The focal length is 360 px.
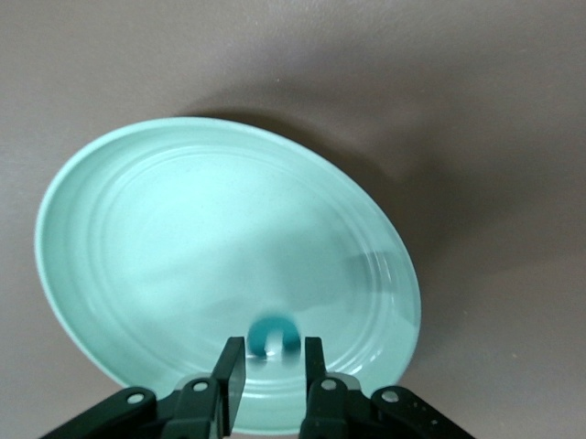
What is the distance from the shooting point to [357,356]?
0.20 metres

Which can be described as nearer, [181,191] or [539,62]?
[539,62]

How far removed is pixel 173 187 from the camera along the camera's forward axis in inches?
6.69

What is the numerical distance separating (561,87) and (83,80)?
0.20 meters

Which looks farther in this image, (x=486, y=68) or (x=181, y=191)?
(x=181, y=191)

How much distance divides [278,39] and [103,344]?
0.20m

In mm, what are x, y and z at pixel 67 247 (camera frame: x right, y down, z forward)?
(-121, 13, 186)

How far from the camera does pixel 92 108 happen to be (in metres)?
0.17

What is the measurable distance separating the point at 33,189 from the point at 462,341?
0.25 metres

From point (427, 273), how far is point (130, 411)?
142 millimetres

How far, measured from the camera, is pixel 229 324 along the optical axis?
0.21 metres

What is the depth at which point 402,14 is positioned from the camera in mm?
131

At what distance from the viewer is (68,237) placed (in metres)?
0.18

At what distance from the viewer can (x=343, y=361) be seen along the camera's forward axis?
0.663 feet

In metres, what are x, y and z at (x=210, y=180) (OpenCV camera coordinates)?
(-0.040, -0.020, 0.165)

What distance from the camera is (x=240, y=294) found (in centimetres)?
19.6

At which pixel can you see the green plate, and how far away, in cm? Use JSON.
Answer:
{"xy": [184, 248], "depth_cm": 18.7}

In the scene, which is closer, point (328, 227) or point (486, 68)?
point (486, 68)
